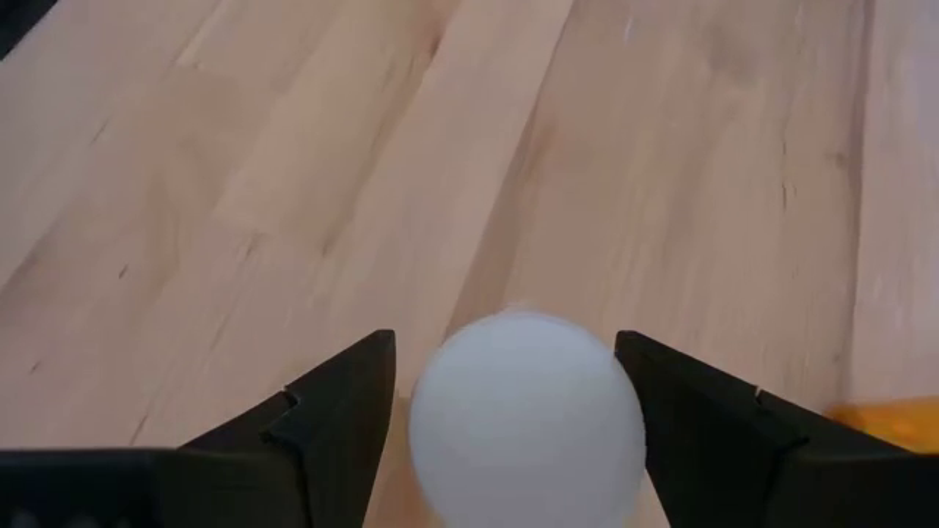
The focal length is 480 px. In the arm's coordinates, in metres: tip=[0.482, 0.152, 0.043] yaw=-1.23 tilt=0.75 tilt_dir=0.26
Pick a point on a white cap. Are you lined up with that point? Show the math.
White cap: at (524, 414)
Going straight down, the gripper lands at: (513, 349)
Error right in the image ≈ 0.000 m
Error up in the image ≈ -0.016 m
Image right, in the arm's axes = (cos(yaw), sin(yaw)) = (cos(-1.23), sin(-1.23)) = (0.334, -0.942)
Image up, in the arm's axes = (-sin(yaw), cos(yaw)) = (0.942, 0.334)
Move = error right × image right + error up × image up = 0.000 × (0.334, -0.942) + (-0.016) × (0.942, 0.334) = (-0.015, -0.005) m
Target = tip + move = (0.482, 0.152) + (-0.015, -0.005) = (0.467, 0.147) m
Distance to move = √((-0.015)² + (-0.005)²) = 0.016 m
Lined up (within 0.02 m)? 0.016 < 0.02, so yes
